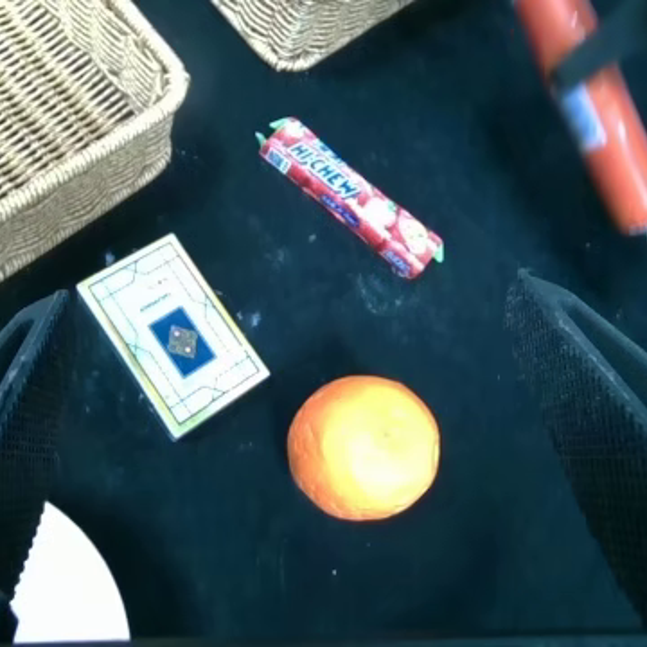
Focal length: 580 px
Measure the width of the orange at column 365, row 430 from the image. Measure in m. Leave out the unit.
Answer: 0.071
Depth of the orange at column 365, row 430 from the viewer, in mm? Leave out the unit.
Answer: 258
